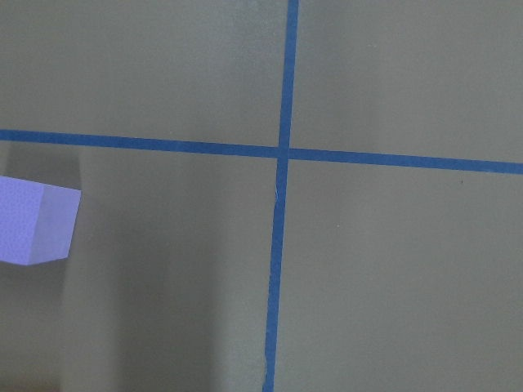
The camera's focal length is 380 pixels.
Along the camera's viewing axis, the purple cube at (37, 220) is 28 cm out.
